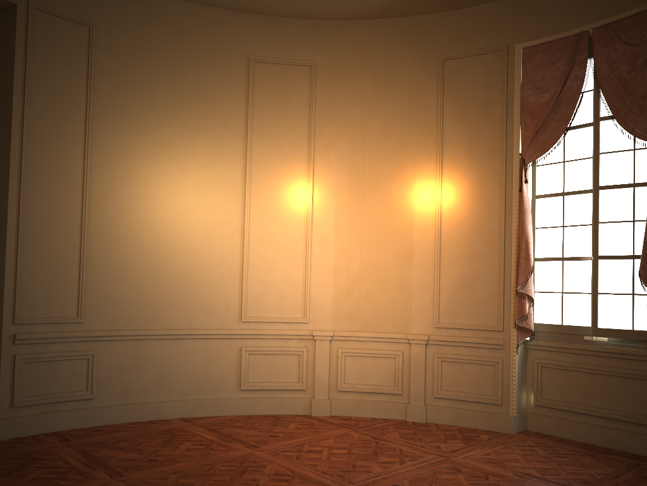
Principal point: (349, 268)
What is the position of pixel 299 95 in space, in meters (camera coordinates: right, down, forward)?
(-0.54, -1.87, 6.06)

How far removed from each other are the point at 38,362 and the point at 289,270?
2483 mm

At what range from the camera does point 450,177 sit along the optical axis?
5758mm

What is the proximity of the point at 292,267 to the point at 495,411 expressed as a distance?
2.53 m

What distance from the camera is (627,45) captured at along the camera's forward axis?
4.80m

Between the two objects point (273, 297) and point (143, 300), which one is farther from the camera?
point (273, 297)

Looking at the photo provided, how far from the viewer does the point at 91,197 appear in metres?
5.27

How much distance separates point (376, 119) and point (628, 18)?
8.14ft

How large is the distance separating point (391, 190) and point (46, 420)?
3934 mm

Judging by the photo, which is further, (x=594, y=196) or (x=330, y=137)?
(x=330, y=137)

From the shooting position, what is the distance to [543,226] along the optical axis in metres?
5.51

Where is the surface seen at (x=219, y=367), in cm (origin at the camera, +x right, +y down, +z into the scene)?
(-135, 102, 582)

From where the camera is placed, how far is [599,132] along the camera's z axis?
5020 millimetres

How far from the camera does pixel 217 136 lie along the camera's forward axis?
19.2 ft

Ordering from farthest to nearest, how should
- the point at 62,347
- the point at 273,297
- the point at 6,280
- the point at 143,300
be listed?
the point at 273,297
the point at 143,300
the point at 62,347
the point at 6,280

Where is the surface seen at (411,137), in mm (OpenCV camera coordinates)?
(651, -1391, 5917)

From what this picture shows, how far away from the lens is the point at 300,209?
6.02 m

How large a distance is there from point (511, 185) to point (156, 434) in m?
4.05

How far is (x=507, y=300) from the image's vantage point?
5436mm

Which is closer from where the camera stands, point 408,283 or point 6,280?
point 6,280

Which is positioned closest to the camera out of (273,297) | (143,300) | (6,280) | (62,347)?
(6,280)

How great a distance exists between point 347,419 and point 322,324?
1.01 meters

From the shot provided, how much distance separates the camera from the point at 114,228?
5386 millimetres
